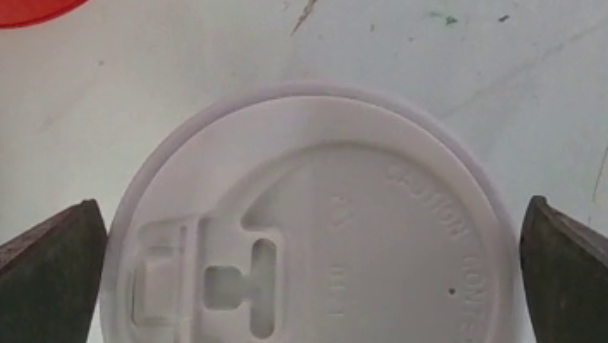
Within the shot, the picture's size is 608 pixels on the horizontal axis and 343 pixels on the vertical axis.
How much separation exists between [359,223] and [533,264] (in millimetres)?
34

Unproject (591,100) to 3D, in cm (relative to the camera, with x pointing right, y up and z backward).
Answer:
(9.9, 2.5, -25.3)

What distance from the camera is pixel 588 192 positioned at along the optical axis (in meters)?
0.25

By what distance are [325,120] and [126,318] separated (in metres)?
0.06

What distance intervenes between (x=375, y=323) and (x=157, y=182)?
0.167 ft

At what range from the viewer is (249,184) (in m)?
0.15

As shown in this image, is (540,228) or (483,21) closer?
(540,228)

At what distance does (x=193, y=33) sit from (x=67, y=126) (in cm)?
5.4

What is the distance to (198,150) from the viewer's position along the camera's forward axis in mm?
148

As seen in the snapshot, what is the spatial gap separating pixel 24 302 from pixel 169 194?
0.136 feet

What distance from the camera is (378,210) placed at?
0.14 m

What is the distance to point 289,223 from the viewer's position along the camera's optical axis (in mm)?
145

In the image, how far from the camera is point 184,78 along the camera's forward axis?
25.8 cm

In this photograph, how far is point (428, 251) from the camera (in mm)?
143

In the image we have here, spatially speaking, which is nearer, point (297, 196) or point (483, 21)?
point (297, 196)

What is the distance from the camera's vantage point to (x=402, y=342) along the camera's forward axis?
143 mm

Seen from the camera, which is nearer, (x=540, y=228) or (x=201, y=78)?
(x=540, y=228)

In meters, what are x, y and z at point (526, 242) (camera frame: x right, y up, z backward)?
(0.044, -0.014, -0.147)

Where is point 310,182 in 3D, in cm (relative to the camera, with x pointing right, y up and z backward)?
(0.1, -0.2, -14.5)

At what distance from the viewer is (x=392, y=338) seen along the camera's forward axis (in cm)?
14.3

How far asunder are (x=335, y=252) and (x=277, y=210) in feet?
0.05
